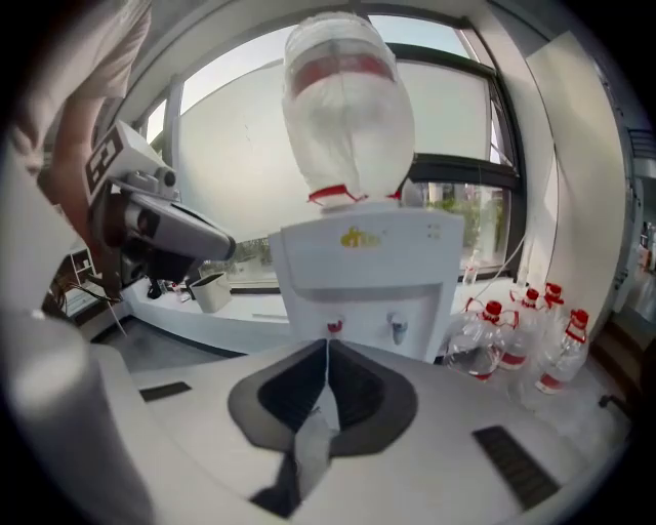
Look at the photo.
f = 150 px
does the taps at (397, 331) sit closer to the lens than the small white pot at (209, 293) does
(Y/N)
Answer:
Y.
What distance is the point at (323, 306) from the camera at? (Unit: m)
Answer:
0.264 m.
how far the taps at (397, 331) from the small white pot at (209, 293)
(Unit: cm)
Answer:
102.9 cm.
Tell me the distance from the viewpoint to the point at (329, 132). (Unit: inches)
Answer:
8.0 in.
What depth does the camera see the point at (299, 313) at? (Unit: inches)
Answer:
11.1 in.
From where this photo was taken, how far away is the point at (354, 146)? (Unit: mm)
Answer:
203 mm.
